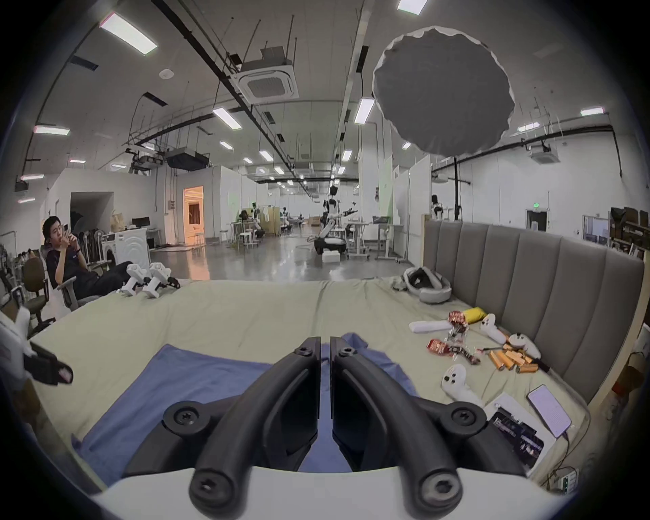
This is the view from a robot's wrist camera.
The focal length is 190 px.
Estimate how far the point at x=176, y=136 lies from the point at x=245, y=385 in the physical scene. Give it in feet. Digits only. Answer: 27.3
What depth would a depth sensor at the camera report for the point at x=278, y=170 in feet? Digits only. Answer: 23.4
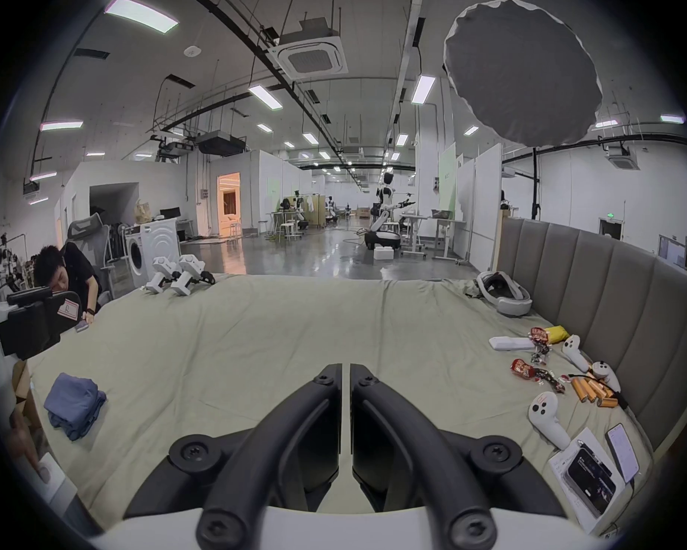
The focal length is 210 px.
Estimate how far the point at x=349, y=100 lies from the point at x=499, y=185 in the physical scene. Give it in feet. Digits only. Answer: 19.4
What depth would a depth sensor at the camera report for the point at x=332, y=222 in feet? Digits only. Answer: 22.6
